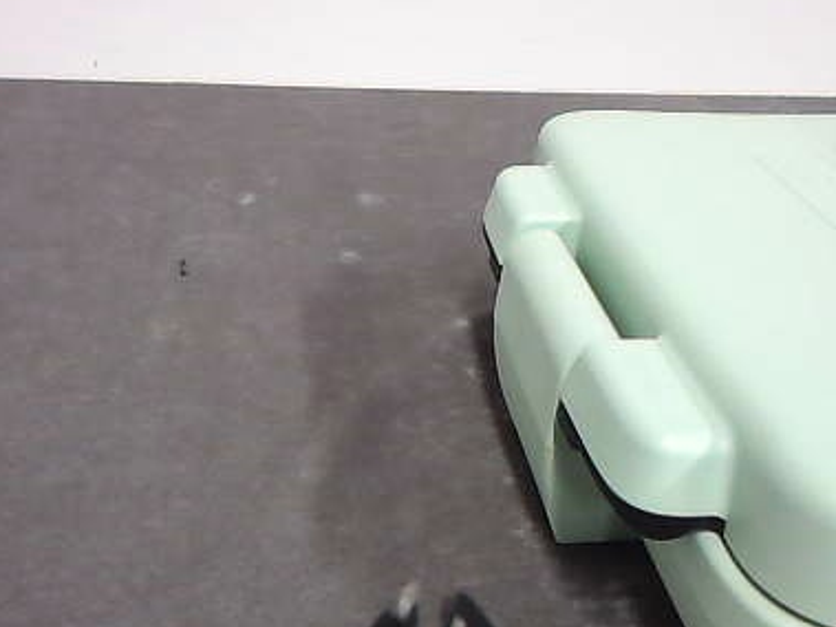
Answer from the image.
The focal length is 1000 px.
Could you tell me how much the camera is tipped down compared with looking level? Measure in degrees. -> 29°
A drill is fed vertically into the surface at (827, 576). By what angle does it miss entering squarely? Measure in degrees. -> 87°
